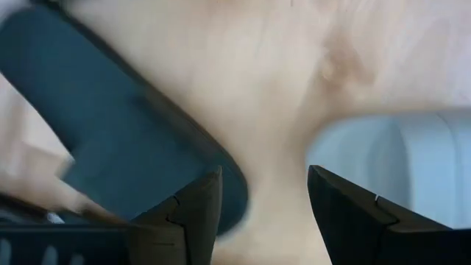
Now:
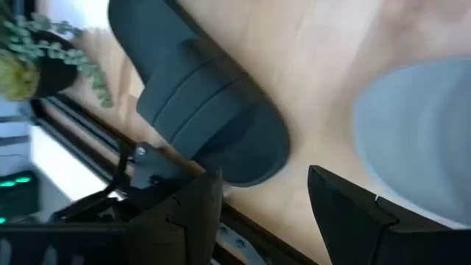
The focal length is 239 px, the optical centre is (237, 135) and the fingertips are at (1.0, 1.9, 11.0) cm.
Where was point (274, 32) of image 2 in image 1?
[221, 83]
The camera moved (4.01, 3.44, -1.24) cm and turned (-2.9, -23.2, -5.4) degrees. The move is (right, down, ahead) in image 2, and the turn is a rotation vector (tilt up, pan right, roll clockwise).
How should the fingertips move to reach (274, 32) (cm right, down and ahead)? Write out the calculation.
Match in image 1: (221, 83)
Lens distortion: small
Without the rotation = (221, 83) rotated by (2.9, 23.2, 5.4) degrees = (328, 70)
Parallax in x = 328 - 274 = 54 px
Pixels from centre = 328 - 237 = 91 px
Depth = (focal length * move right - pixels from centre * move ahead) / parallax = (239 * 4.01 - 91 * (-1.24)) / 54 = (958.39 - (-112.84)) / 54 = 1071.23 / 54 = 19.8 cm
Right of the camera = (x - centre x) * depth / focal length = (274 - 237) * 19.8 / 239 = 3.1 cm
Down from the camera = (y - centre y) * depth / focal length = (32 - 135) * 19.8 / 239 = -8.5 cm
Offset = (right, down, depth) - fingertips = (3.1, -8.5, 19.8) - (1.0, 1.9, 11.0) = (2.1, -10.4, 8.8) cm
Is that point where the fingertips would close? no
